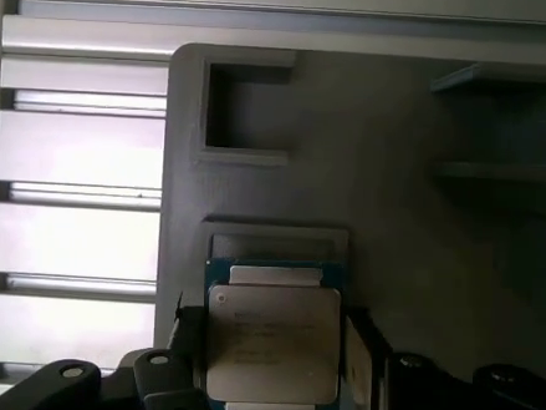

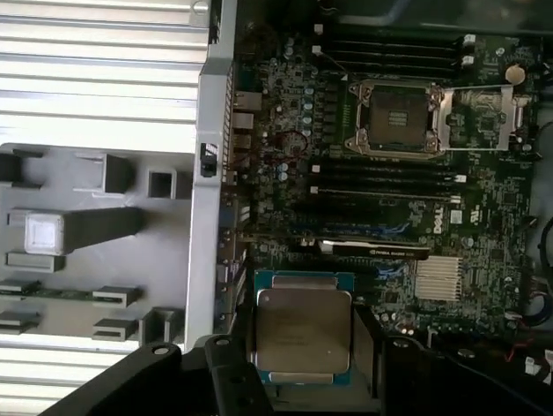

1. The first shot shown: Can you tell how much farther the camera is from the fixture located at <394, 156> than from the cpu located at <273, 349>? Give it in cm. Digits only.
4.6
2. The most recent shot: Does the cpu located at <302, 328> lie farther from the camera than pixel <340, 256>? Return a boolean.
false
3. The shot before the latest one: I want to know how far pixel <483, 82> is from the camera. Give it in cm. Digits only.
17.6
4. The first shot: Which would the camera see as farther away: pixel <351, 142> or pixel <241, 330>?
pixel <351, 142>
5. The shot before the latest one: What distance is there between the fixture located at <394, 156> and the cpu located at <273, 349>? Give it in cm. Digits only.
9.4
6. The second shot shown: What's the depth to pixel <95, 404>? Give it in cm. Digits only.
7.6
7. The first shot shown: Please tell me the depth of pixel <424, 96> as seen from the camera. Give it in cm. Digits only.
20.3
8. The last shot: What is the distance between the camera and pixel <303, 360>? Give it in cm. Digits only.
15.8
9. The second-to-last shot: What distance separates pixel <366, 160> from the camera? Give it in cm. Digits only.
20.4
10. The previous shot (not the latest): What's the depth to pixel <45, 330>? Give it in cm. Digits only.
20.9
